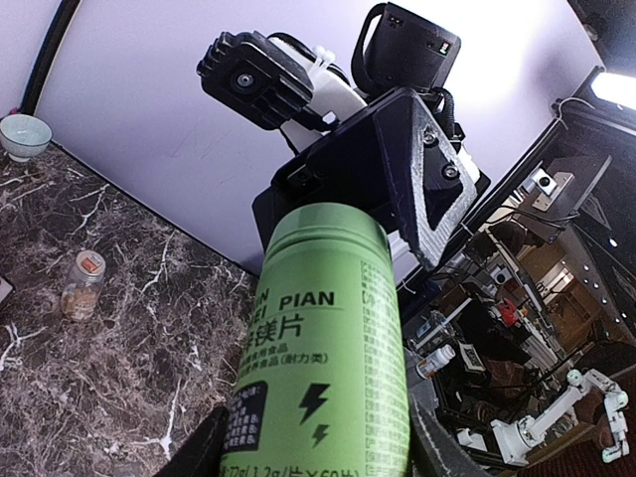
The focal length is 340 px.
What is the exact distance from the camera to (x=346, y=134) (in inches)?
6.65

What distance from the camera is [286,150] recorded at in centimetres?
66.3

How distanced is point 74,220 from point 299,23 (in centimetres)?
53.2

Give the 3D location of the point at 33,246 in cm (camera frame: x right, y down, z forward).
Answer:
(-40.8, 1.0, 38.9)

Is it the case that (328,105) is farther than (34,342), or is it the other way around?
(34,342)

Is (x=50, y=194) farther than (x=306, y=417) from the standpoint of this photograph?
Yes

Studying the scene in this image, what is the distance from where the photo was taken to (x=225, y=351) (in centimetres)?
51.5

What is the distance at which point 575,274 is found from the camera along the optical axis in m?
4.11

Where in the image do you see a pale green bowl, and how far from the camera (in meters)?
(25, 135), 0.459 meters

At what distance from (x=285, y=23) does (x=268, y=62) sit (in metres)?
0.51

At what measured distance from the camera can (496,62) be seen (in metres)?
0.56

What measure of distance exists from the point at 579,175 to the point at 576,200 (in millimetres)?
75

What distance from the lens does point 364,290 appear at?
9.4 cm

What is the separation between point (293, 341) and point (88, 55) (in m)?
0.78

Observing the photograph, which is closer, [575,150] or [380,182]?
[380,182]

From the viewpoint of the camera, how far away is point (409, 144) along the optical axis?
13.2 cm

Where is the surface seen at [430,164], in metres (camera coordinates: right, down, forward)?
(0.059, -0.037, 0.157)

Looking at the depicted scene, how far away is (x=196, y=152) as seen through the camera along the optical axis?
0.66 metres
